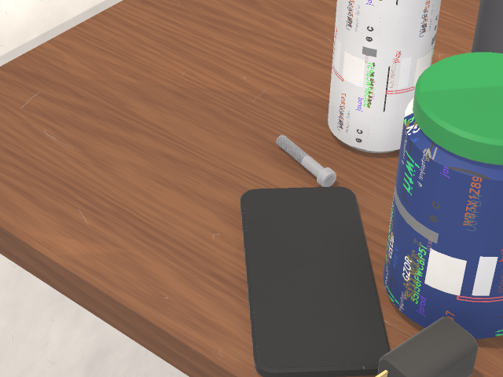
<question>Give the depth of the bolt located at column 307, row 162 relative to the camera. (Unit: centimeters) Round it. Use a full sentence.</question>
<answer>The bolt located at column 307, row 162 is at a depth of 68 centimetres.</answer>
<question>Straight-line distance, the surface at column 34, row 124 to the surface at column 410, row 225 in centimeters? Round it. Use a full sentence.</question>
<answer>The estimated distance from the surface at column 410, row 225 to the surface at column 34, row 124 is 30 centimetres.</answer>
<question>Please tell me the depth of the phone located at column 310, row 284 as seen from the camera. (Unit: centimeters) Round it. Use a full sentence.</question>
<answer>From where the picture was taken, the phone located at column 310, row 284 is about 60 centimetres away.</answer>
<question>How far away from the viewer does the surface at column 34, row 124 sit in centimeters? Round it. Use a full sentence.</question>
<answer>Seen from the camera, the surface at column 34, row 124 lies at a depth of 73 centimetres.</answer>
